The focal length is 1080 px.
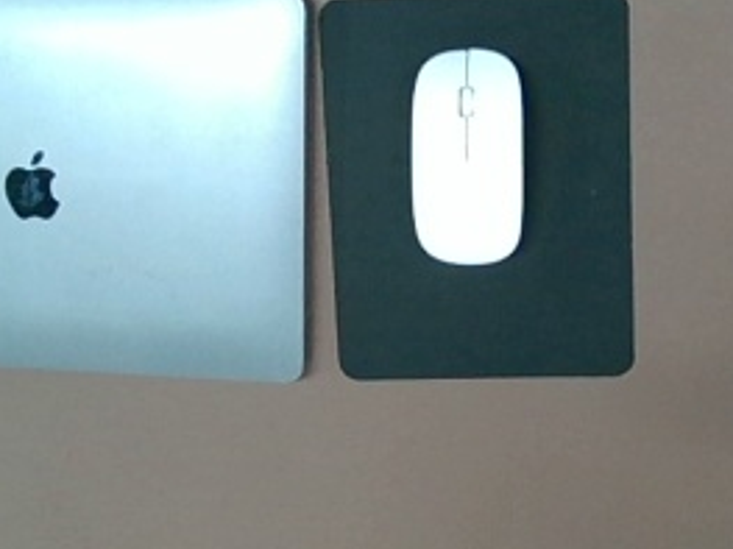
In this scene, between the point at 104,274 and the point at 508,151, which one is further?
the point at 104,274

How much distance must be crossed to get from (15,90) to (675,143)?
35.6 centimetres

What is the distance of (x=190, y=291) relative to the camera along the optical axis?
0.615 m

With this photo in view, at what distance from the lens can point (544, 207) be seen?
57.6 centimetres

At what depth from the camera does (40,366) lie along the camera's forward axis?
64.2 centimetres

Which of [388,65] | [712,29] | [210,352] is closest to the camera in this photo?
[712,29]

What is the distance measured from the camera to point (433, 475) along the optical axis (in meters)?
0.613

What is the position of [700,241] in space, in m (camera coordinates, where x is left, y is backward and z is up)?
(-0.180, -0.563, 0.018)

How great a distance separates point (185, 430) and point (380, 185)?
18.1 centimetres

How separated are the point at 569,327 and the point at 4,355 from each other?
31.9cm

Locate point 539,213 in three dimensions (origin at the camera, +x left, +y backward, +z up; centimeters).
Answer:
(-9.4, -57.7, 3.3)

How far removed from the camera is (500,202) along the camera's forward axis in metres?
0.569

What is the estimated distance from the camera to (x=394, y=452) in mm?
615

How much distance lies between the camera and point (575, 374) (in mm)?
588

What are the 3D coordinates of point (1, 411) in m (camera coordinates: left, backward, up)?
(0.206, -0.656, -0.078)

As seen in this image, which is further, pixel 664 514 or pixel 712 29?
pixel 664 514

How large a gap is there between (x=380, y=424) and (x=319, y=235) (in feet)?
0.366

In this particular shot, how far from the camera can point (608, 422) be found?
589mm

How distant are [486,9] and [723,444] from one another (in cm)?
27.0

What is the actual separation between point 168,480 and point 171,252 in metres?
0.135

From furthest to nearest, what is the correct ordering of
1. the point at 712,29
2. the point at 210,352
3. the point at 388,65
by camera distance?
the point at 210,352 > the point at 388,65 > the point at 712,29

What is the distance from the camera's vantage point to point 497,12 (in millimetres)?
564
